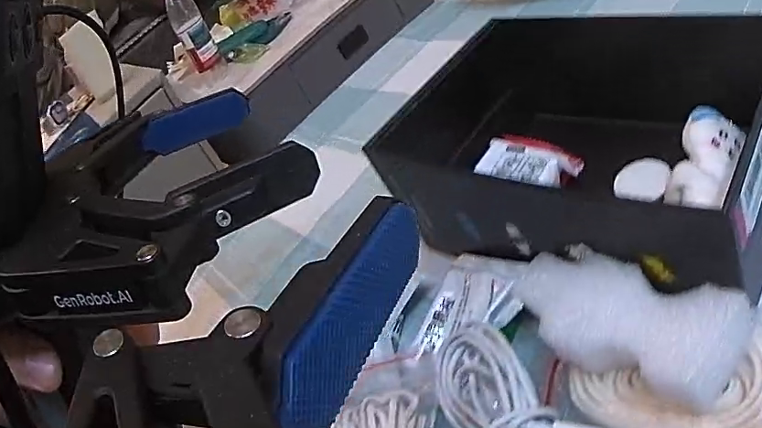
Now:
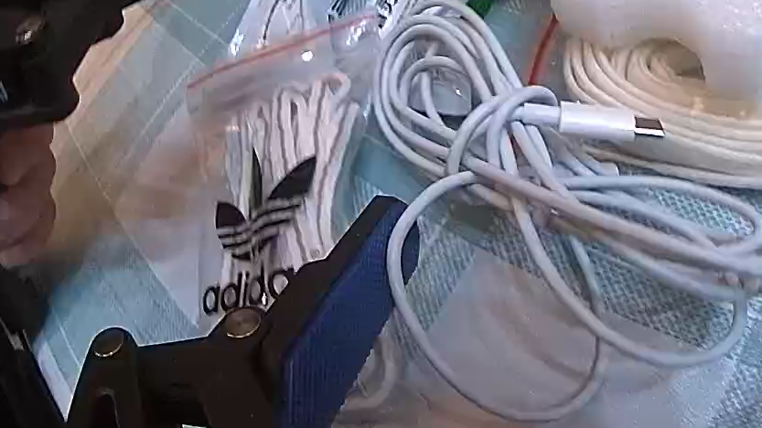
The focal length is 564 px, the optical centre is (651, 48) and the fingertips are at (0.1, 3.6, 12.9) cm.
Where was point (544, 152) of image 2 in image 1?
out of view
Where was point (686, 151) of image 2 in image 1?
out of view
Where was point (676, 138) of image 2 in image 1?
out of view
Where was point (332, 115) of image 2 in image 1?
[407, 425]
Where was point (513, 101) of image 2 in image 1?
[520, 419]
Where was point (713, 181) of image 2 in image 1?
out of view
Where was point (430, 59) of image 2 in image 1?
[474, 365]
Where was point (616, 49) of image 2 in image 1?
[603, 373]
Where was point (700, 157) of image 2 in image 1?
out of view
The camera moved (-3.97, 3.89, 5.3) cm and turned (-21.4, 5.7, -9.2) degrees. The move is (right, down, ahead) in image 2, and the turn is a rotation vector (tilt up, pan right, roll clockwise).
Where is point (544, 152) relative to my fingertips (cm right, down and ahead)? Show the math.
Same point in image 1: out of view, so can't triangulate
Estimated depth: about 11.6 cm
Right of the camera = (x - centre x) * depth / focal length = (544 - 651) * 11.6 / 564 = -2.2 cm
Down from the camera = (y - centre y) * depth / focal length = (152 - 48) * 11.6 / 564 = 2.1 cm
From the fingertips = (right, down, depth) - fingertips = (-2.2, 2.1, 11.6) - (0.1, 3.6, 12.9) = (-2.3, -1.5, -1.3) cm
Between the fingers? maybe
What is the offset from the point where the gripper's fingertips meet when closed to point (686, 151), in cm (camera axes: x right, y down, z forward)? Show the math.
Same point in image 1: out of view, so can't triangulate
Estimated depth: about 13.4 cm
Right of the camera = (x - centre x) * depth / focal length = (686 - 651) * 13.4 / 564 = 0.8 cm
Down from the camera = (y - centre y) * depth / focal length = (151 - 48) * 13.4 / 564 = 2.4 cm
From the fingertips = (right, down, depth) - fingertips = (0.8, 2.4, 13.4) - (0.1, 3.6, 12.9) = (0.7, -1.2, 0.5) cm
Between the fingers? maybe
